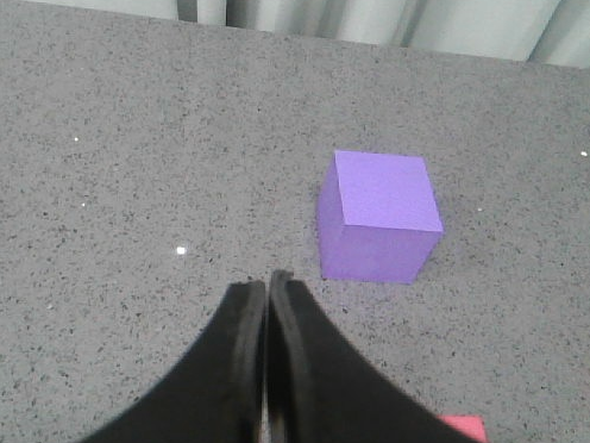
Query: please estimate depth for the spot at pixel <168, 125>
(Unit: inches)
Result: 17.7 in
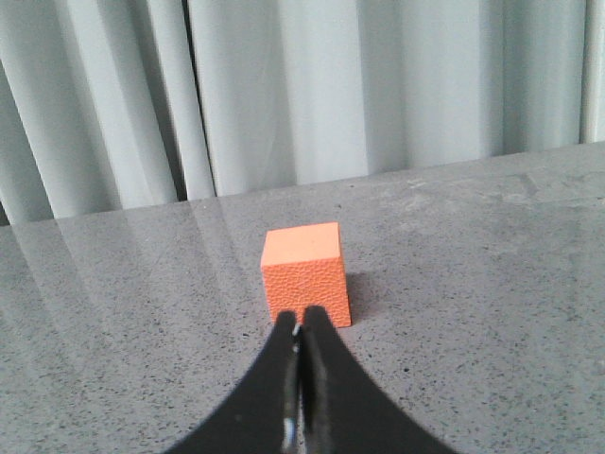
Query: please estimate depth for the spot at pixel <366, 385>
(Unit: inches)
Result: 3.1 in
